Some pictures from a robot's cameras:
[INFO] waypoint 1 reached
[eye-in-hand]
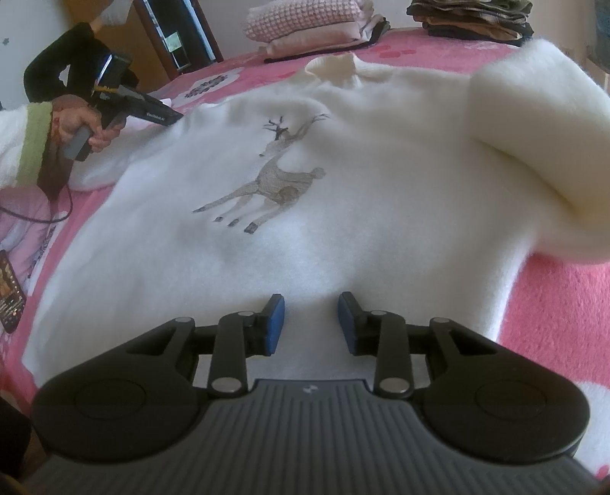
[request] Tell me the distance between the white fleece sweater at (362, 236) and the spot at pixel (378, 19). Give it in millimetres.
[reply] 694 mm
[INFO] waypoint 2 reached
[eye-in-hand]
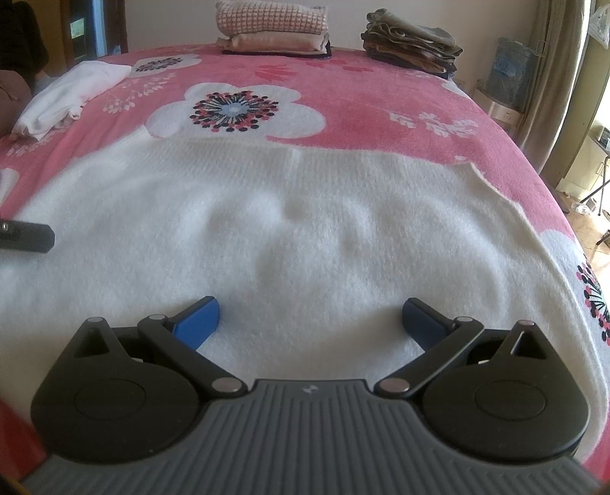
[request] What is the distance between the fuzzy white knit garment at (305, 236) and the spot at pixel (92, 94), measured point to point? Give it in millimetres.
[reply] 551 mm
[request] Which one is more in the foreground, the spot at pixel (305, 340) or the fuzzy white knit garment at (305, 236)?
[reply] the spot at pixel (305, 340)
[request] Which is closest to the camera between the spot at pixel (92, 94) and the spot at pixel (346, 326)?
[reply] the spot at pixel (346, 326)
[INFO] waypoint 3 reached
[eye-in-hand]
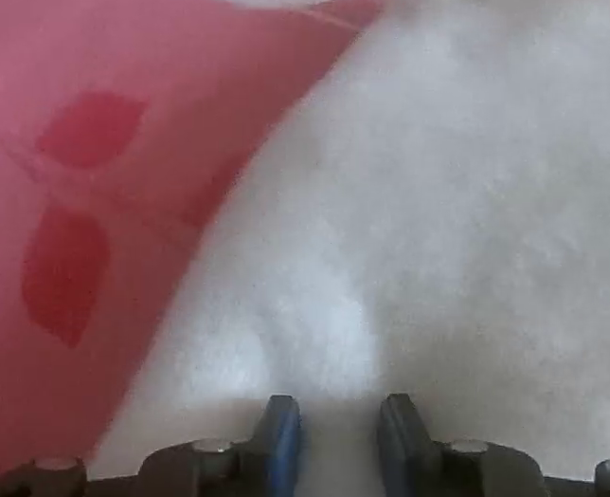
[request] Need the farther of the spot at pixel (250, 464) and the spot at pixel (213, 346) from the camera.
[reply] the spot at pixel (213, 346)
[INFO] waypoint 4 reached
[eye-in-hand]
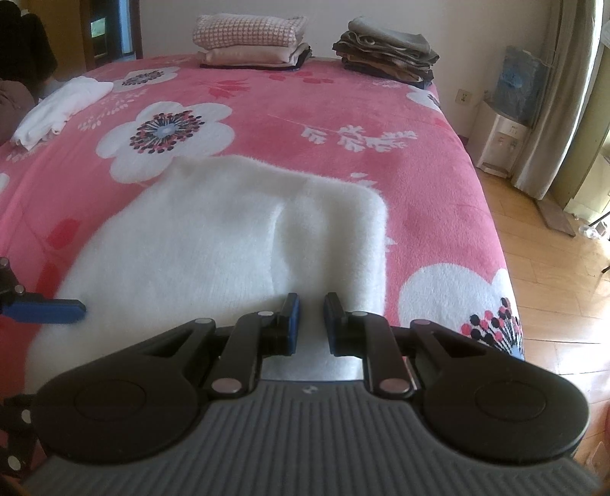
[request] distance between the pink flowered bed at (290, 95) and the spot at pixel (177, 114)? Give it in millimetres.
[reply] 216 mm
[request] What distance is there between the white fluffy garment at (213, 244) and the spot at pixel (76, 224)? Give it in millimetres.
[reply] 233 mm
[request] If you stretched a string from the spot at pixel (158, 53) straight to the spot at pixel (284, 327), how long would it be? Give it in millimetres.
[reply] 2271 mm
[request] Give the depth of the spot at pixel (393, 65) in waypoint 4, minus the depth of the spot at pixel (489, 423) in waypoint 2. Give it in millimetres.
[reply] 587 mm
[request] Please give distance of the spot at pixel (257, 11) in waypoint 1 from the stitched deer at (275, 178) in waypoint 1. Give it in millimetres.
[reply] 605 mm
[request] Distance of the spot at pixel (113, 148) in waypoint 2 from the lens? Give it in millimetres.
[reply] 225 mm
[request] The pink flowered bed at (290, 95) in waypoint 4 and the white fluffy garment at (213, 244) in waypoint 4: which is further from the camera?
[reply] the pink flowered bed
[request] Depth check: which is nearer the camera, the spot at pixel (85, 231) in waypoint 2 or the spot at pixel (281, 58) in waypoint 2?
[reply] the spot at pixel (85, 231) in waypoint 2
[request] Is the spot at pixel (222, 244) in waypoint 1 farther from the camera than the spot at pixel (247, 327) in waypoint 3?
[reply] yes
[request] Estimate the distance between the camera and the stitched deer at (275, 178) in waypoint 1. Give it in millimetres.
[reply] 233 mm
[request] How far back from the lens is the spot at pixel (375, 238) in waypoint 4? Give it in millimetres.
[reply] 159 mm
